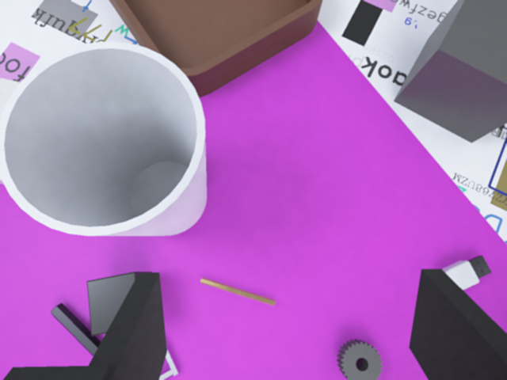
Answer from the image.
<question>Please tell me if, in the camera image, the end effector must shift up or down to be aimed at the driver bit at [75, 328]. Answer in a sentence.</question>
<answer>In the camera picture, the jaws need to travel toward the driver bit at [75, 328] by going down.</answer>
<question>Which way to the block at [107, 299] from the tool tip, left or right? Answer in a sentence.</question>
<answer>Horizontally, the block at [107, 299] is offset from the gripper to the left.</answer>
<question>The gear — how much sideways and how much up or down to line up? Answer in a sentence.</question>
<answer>Lining up the fingers on the gear means moving them 6.1 centimeters right and 11.1 centimeters down.</answer>
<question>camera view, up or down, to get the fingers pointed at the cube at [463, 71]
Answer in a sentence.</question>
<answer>For the fingers to point right at the cube at [463, 71], the wrist-cam view says move up.</answer>
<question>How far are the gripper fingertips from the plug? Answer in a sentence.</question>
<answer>The gap from the gripper tips to the plug is around 19.0 centimeters.</answer>
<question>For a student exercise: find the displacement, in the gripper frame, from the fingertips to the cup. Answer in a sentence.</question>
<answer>To bring the fingertips to the cup, the gripper must move 8.7 centimeters left, 2.0 centimeters up and 12.0 centimeters forward.</answer>
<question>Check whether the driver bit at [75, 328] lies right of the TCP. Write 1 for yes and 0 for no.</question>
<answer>0</answer>
